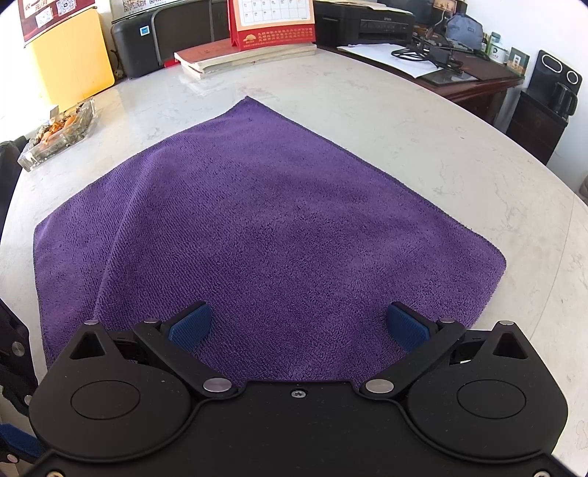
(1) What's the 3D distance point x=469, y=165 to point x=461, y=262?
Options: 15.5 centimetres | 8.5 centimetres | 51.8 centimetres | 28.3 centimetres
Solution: 15.5 centimetres
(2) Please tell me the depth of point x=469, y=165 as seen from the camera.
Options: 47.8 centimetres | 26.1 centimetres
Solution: 26.1 centimetres
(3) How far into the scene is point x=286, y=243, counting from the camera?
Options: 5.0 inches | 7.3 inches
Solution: 7.3 inches
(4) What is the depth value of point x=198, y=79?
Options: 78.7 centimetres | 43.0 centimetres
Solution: 43.0 centimetres
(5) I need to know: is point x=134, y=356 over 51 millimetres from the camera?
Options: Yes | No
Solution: Yes
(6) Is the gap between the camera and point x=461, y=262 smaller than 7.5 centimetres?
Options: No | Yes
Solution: No
